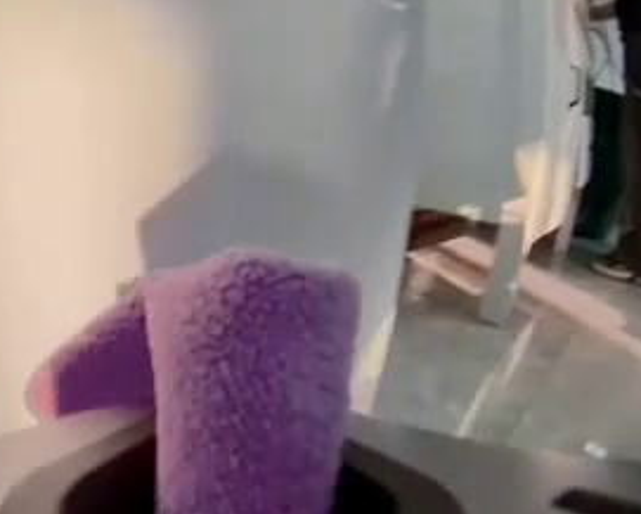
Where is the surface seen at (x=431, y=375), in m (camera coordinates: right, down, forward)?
(0.171, 0.178, 0.545)

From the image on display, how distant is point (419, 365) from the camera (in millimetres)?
566

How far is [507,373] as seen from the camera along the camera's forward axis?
0.56 m

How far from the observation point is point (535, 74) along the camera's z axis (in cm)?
59.2

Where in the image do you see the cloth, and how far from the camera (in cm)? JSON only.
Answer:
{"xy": [242, 394], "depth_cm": 6.1}

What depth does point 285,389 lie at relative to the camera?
0.209 ft

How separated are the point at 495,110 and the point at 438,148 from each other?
14.1cm

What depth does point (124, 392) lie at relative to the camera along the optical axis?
0.284 feet

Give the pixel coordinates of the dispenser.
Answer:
(91, 41)

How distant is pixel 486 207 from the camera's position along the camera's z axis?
712 millimetres

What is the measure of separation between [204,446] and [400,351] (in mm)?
572

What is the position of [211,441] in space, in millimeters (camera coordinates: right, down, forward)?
(-19, 35, 61)

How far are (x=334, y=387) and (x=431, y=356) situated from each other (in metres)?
0.57

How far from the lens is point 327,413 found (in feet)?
0.22

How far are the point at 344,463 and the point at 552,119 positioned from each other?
2.601ft

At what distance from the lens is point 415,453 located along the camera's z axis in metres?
0.08
